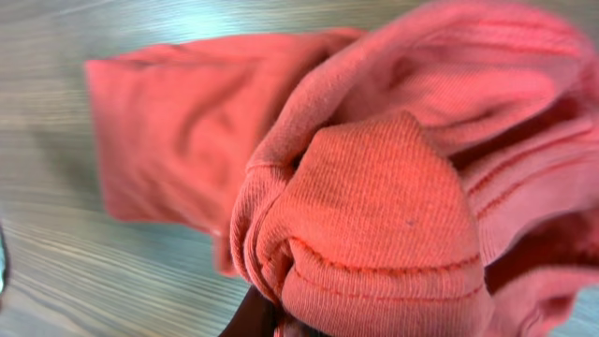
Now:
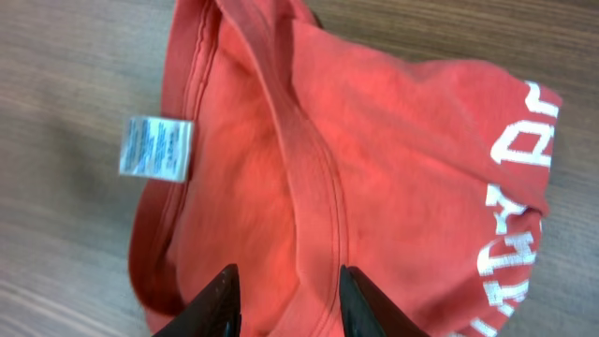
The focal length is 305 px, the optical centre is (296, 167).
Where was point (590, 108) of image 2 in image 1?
out of view
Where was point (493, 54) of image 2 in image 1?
out of view
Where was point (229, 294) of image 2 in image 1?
on the gripper
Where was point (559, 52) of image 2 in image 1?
out of view
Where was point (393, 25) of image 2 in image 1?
out of view
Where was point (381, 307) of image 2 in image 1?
on the gripper
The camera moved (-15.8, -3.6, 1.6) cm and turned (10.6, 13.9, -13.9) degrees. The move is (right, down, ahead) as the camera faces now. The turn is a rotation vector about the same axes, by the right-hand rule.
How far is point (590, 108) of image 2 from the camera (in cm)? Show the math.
In image 1: out of view, so can't triangulate
Depth ~ 17.3 cm
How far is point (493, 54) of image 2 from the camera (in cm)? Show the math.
In image 1: out of view, so can't triangulate
Depth ~ 18.1 cm
